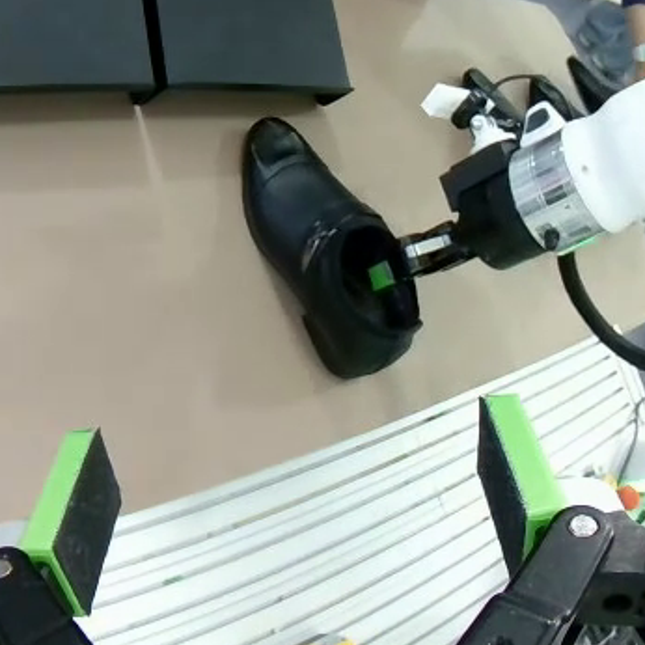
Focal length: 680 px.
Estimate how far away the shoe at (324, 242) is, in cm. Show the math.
Real span ≈ 10.2 cm
Edge pixels: (276, 270), (375, 214)
Span in pixels = √((375 − 276)² + (270 − 214)²) = 114 px
Distance from the camera = focal length × real span / span in pixels = 680 × 10.2 / 114 = 60.8 cm
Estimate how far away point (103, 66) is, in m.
0.558
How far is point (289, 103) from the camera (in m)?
0.741
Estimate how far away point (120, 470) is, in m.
0.488
